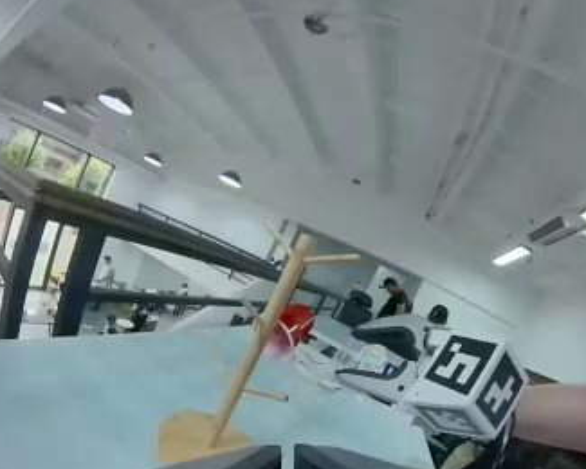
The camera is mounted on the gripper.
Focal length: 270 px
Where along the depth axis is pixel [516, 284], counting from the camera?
4792 millimetres

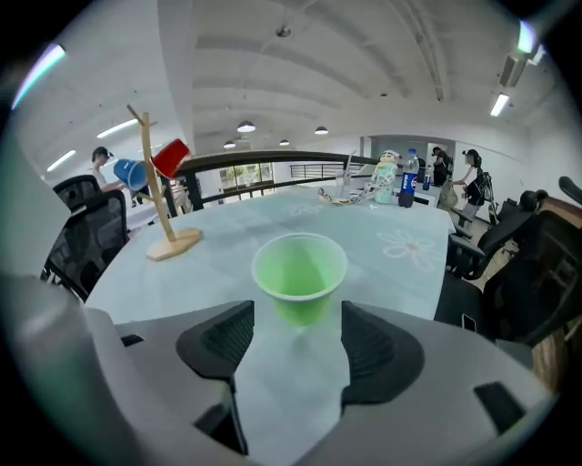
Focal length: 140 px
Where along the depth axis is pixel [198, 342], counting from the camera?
40 millimetres

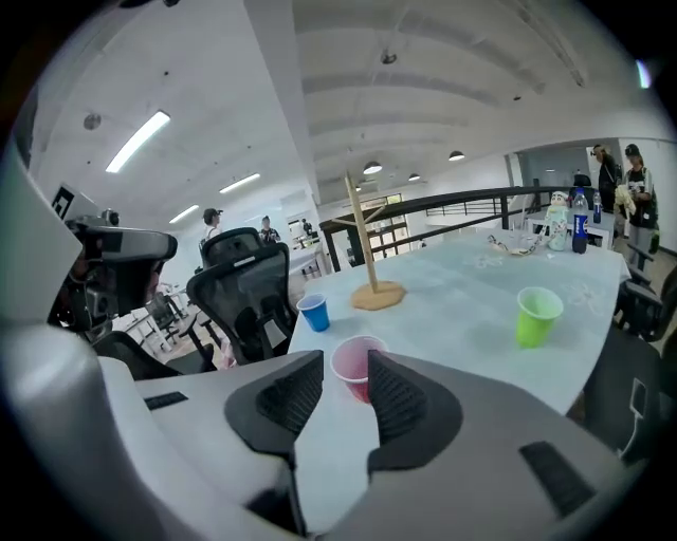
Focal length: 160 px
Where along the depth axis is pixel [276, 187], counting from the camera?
4475 millimetres

